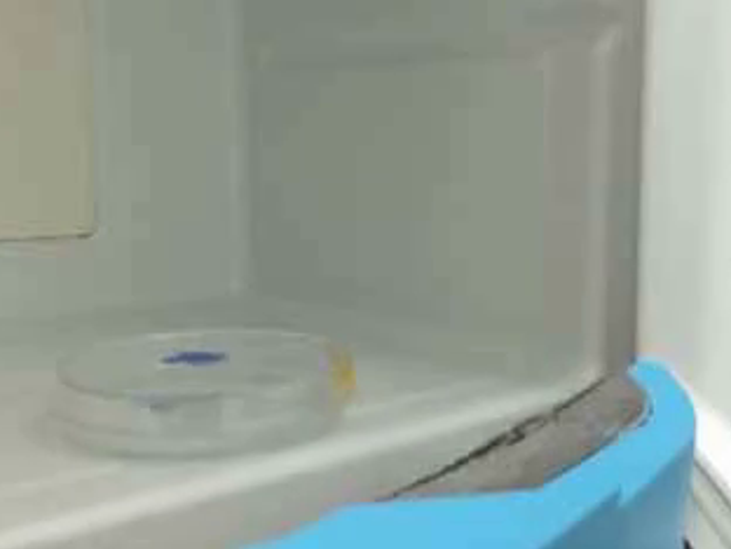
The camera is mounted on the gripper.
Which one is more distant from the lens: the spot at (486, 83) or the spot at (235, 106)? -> Between the spot at (235, 106) and the spot at (486, 83), the one that lies farther from the camera is the spot at (235, 106).
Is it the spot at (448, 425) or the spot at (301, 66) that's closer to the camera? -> Comparing the spot at (448, 425) and the spot at (301, 66), the smaller distance from the camera belongs to the spot at (448, 425).
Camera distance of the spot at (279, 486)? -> The camera is separated from the spot at (279, 486) by 31.0 cm.
